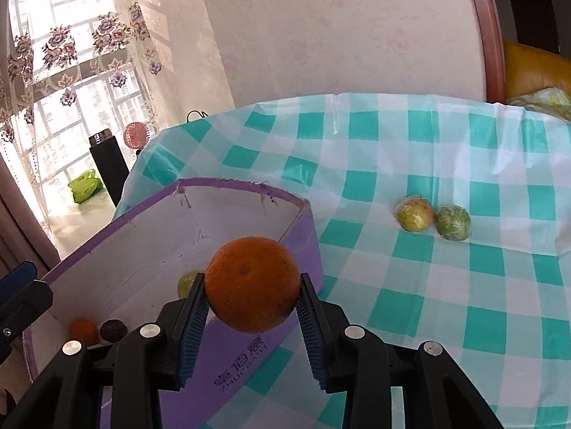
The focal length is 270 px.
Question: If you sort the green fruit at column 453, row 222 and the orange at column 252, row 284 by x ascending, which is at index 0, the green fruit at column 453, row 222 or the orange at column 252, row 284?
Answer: the orange

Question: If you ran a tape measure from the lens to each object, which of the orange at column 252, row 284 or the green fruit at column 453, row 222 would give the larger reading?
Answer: the green fruit

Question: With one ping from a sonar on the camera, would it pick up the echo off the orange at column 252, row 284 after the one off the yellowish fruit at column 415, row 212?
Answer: no

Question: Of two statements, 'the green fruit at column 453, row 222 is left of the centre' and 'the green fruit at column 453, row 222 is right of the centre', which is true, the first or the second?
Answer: the second

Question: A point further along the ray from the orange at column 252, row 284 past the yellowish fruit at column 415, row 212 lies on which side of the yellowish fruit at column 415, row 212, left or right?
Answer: right

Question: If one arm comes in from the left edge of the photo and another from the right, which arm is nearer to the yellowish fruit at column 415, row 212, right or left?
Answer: right

